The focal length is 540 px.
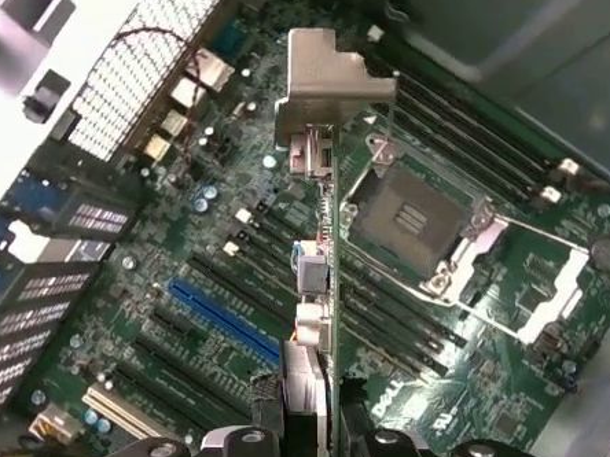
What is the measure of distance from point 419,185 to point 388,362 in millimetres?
111

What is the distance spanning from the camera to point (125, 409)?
311 millimetres

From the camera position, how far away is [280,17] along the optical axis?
0.34m

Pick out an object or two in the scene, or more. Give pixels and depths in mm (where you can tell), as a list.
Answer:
- bare processor socket (415, 217): 339 mm
- silver bracket (322, 77)
- gpu (313, 254)

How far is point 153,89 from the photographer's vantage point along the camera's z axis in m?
0.29

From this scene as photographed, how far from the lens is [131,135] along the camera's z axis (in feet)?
0.97

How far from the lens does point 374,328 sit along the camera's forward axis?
329mm

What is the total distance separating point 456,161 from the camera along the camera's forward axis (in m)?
0.34

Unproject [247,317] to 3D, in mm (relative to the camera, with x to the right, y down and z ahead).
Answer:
(-35, 55, 329)

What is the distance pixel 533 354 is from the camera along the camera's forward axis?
0.34 m

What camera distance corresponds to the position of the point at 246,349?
328 mm

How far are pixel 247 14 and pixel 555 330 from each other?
0.896ft

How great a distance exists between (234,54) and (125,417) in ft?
0.75

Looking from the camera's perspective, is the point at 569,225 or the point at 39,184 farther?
the point at 569,225

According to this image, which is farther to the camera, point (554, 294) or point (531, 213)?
point (531, 213)

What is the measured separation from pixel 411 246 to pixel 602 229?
122 millimetres

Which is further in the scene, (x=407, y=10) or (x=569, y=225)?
(x=569, y=225)

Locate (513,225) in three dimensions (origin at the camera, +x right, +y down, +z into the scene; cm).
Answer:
(12.9, -0.2, 34.1)
